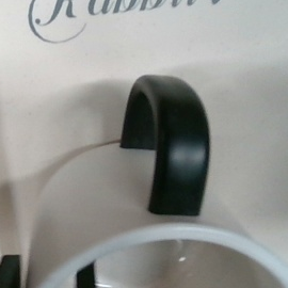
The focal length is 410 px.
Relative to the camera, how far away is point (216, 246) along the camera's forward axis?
0.203m

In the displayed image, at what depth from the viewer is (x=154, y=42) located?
18.3cm

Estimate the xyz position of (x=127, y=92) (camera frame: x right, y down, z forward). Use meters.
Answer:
(-0.008, -0.023, 0.189)

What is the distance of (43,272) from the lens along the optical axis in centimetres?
12.7

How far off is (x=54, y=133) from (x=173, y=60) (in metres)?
0.063

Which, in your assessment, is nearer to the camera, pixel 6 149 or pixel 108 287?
pixel 6 149

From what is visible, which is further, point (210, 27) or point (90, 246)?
point (210, 27)

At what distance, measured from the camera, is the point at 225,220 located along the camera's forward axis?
0.492 feet

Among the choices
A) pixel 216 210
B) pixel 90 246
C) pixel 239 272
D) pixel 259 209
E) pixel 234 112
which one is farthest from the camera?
pixel 259 209

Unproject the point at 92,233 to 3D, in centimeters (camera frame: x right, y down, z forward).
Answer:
(-1.6, 2.7, 12.6)

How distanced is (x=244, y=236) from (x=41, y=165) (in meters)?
0.097

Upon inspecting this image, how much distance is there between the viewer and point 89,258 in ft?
0.394

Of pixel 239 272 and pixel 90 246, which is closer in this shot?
pixel 90 246

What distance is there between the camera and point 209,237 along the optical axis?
0.128m

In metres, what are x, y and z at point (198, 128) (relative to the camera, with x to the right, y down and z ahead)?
(0.017, -0.005, 0.134)

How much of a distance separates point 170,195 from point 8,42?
3.79 inches

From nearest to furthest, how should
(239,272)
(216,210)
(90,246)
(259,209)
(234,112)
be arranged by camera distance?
(90,246) < (216,210) < (239,272) < (234,112) < (259,209)

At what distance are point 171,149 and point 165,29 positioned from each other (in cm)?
7.3

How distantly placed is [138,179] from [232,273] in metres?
0.065

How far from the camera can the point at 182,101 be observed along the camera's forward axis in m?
0.137

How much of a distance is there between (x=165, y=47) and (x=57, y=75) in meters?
0.049

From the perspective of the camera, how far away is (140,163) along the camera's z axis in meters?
0.171

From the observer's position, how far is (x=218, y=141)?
0.206 m
